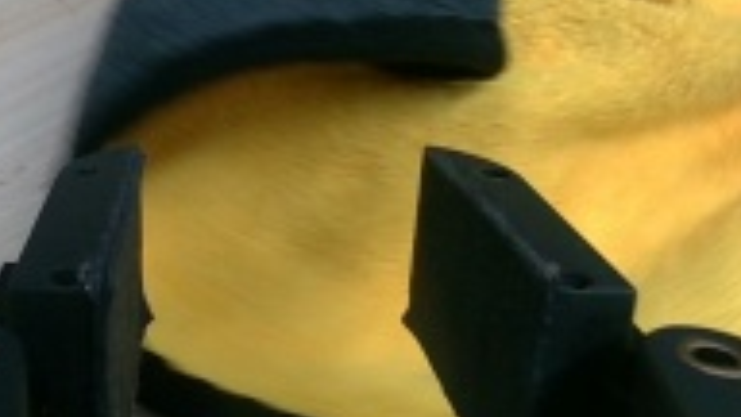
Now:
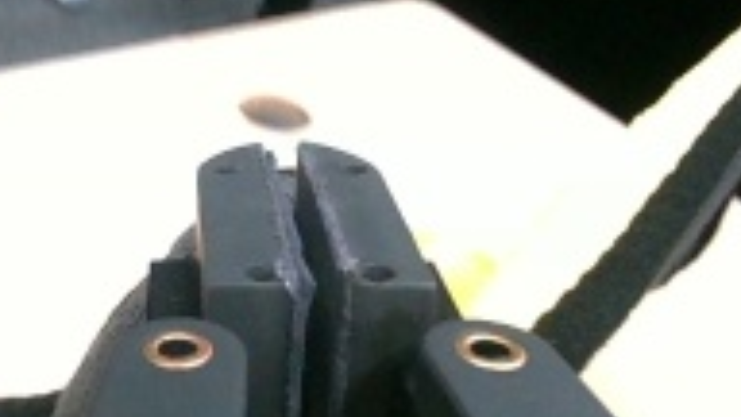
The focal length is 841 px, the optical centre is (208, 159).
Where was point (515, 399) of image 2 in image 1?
on the gripper
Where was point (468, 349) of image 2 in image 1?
on the gripper
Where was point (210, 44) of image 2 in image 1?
out of view
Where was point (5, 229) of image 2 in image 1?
out of view
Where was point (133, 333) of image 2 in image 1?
on the gripper
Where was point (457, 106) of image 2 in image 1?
out of view
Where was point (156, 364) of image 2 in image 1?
on the gripper
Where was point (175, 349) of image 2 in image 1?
on the gripper
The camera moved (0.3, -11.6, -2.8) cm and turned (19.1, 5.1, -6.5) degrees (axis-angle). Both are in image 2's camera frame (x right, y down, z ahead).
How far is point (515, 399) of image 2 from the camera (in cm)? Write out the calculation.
Match in image 1: it moves with the camera, so can't triangulate
Depth ~ 6.4 cm
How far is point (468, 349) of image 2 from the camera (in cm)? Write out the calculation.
Match in image 1: it moves with the camera, so can't triangulate
Depth ~ 7.2 cm
